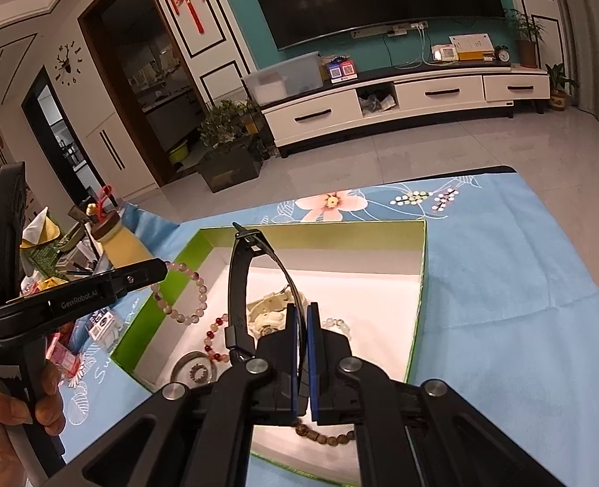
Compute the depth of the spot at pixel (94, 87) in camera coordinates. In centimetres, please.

176.5 centimetres.

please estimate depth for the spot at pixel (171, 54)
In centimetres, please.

292.5 centimetres.

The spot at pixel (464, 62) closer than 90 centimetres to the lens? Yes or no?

No.

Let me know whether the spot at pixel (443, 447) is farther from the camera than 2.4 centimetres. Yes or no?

Yes.

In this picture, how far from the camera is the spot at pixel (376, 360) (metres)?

0.213 metres.

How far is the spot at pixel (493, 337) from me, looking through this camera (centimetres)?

18.4 centimetres.

